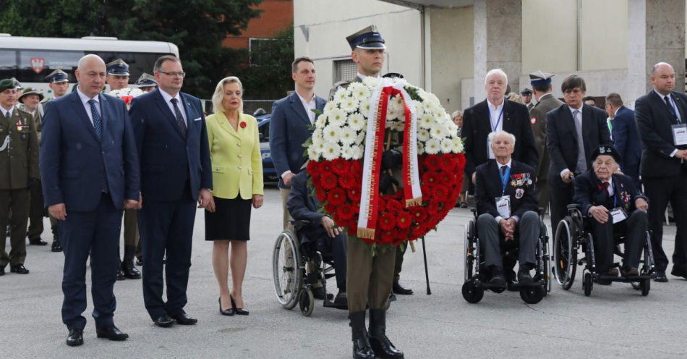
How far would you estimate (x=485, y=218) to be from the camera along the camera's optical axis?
1623cm

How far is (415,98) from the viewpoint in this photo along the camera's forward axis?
1203 cm

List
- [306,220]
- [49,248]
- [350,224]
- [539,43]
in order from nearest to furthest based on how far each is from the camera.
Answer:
[350,224], [306,220], [49,248], [539,43]

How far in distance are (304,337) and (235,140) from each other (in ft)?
8.32

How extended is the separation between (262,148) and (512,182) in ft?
93.1

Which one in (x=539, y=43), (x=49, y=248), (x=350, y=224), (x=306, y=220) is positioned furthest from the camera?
(x=539, y=43)

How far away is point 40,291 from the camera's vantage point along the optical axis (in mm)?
18315

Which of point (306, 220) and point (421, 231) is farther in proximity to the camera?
point (306, 220)

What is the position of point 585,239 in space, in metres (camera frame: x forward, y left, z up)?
(16.80, -2.24, -0.55)

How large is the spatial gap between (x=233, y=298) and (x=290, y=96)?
205 cm

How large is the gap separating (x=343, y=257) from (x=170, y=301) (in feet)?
4.97

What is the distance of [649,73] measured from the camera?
3462 centimetres

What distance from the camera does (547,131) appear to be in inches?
737

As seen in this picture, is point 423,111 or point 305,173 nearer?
point 423,111

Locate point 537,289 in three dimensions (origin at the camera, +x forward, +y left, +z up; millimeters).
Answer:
(15798, -1689, -953)

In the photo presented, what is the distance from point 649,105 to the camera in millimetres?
18552

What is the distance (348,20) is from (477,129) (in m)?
39.5

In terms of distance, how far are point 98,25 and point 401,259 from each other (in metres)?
61.7

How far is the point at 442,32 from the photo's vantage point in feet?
168

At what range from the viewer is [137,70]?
5910 cm

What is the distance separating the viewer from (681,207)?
18.5 metres

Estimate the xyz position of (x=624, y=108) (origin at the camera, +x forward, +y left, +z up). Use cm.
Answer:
(2631, -407, 102)

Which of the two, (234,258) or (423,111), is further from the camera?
(234,258)
